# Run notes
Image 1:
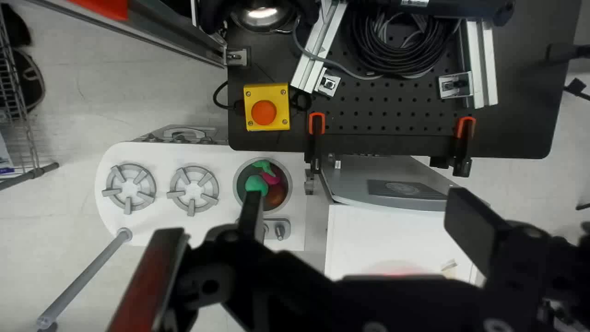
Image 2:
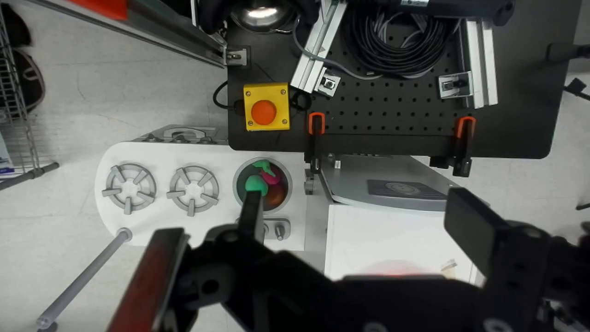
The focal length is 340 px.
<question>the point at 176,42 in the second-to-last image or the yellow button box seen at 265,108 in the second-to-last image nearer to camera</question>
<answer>the point at 176,42 in the second-to-last image</answer>
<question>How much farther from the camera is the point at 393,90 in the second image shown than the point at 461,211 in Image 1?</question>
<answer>450 mm</answer>
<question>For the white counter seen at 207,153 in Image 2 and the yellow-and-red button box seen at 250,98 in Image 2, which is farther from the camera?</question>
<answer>the white counter</answer>
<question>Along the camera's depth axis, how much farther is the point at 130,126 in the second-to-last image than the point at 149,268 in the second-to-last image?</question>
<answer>1264 mm</answer>
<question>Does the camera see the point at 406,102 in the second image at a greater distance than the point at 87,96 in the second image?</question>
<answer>no</answer>
